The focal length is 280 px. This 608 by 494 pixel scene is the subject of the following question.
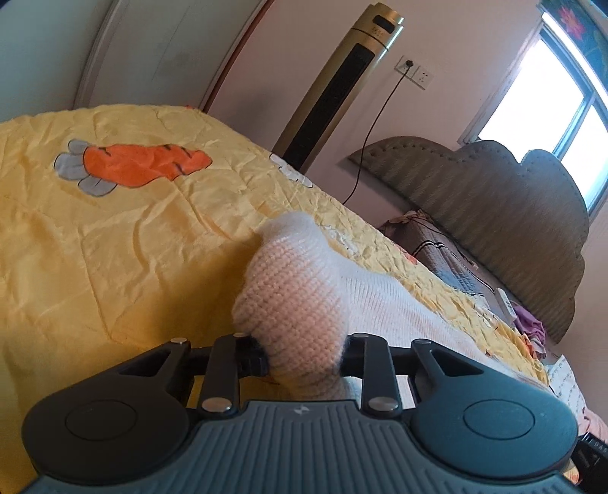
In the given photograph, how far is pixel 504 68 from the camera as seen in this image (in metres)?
0.902

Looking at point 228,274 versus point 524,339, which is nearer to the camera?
point 228,274

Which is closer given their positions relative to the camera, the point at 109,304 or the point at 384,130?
the point at 109,304

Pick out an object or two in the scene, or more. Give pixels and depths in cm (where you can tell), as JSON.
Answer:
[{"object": "pale pink-and-white knit garment", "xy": [300, 289]}, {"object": "yellow carrot-print quilt", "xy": [114, 247], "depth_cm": 17.8}]

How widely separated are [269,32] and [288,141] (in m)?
0.732

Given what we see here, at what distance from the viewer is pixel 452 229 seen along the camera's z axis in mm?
1280

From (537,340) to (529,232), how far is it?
657mm

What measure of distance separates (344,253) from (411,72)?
3.668 feet

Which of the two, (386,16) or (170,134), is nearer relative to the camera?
(170,134)

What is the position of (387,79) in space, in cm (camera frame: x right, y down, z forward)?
(38.5, -77.4, 105.1)

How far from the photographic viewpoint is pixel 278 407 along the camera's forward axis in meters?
0.060

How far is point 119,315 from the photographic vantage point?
14.5cm

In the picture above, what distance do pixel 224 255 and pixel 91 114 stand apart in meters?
0.290

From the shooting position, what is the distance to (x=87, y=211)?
181 millimetres

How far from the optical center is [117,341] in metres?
0.133

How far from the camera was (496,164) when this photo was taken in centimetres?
108.8

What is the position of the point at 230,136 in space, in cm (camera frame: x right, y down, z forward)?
(-13.5, -22.6, 50.8)

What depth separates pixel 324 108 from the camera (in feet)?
2.449
